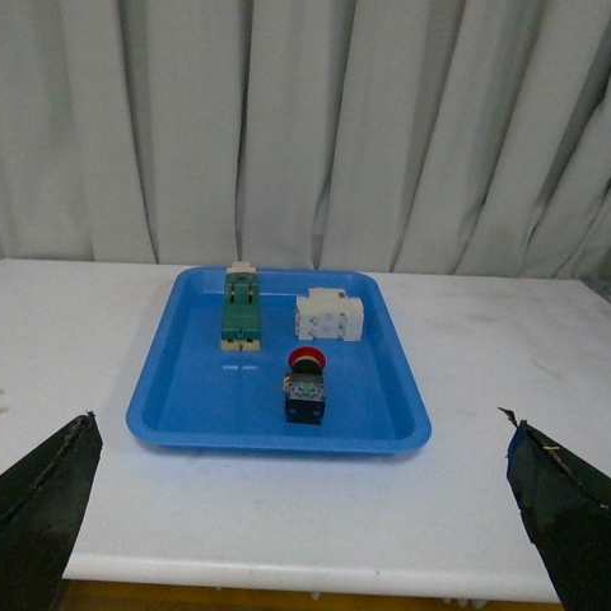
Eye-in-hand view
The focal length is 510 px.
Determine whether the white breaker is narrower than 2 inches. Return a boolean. false
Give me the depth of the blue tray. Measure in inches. 19.9 inches
